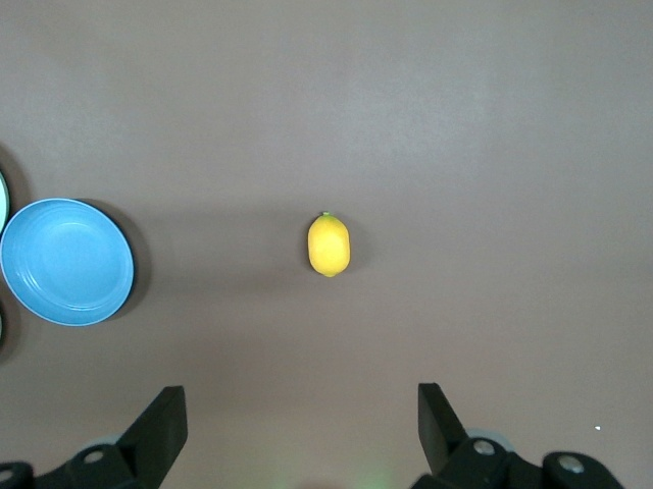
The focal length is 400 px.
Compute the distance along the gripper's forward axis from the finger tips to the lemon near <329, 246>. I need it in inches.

~15.0 inches

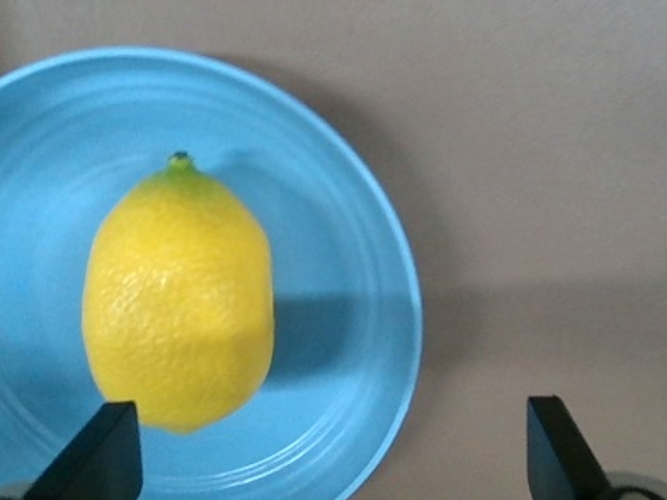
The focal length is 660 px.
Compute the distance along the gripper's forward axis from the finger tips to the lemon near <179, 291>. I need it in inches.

~1.5 inches

